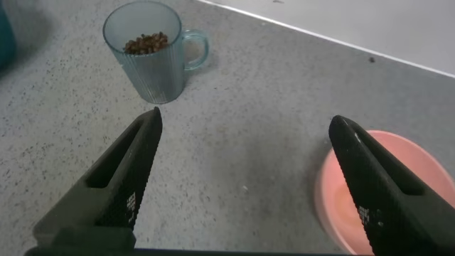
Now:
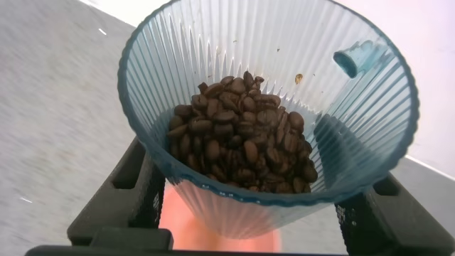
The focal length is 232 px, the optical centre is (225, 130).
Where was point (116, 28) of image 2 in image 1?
[241, 22]
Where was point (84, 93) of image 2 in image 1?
[229, 79]
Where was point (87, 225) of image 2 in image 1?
on the gripper
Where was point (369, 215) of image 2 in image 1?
on the gripper
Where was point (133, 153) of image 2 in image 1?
on the gripper
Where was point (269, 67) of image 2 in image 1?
out of view
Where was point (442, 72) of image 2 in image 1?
out of view
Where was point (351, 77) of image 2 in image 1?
out of view
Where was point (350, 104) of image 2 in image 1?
out of view
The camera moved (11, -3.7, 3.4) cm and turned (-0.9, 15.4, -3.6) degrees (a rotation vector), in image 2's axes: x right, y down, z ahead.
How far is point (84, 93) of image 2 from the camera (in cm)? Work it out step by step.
Same point in image 1: (229, 79)
Lens distortion: small
Corrected for the turn = (229, 79) rotated by (0.9, -15.4, 3.6) degrees = (169, 72)
Disparity in x = 169 - 84 = 85 px
Pixels from centre = 169 - 225 = -56 px
Depth = (focal length * move right - pixels from centre * move ahead) / disparity = (232 * 11 - (-56) * 3.4) / 85 = (2552 - (-190.4)) / 85 = 2742.4 / 85 = 32.3 cm
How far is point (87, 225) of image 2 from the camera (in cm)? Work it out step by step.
Same point in image 1: it moves with the camera, so can't triangulate
Depth ~ 6.6 cm
